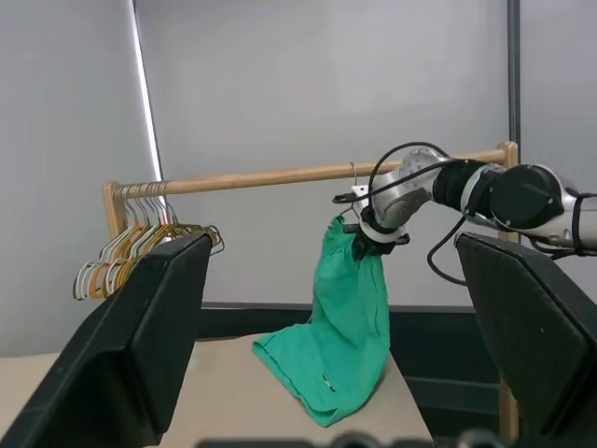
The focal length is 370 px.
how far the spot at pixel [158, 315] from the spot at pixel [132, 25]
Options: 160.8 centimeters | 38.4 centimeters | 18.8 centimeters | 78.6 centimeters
160.8 centimeters
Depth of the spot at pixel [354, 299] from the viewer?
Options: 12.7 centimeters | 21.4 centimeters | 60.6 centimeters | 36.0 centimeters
60.6 centimeters
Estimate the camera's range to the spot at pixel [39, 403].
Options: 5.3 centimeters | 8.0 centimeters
5.3 centimeters
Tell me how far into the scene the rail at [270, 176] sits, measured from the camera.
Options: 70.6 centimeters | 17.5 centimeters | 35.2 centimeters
70.6 centimeters
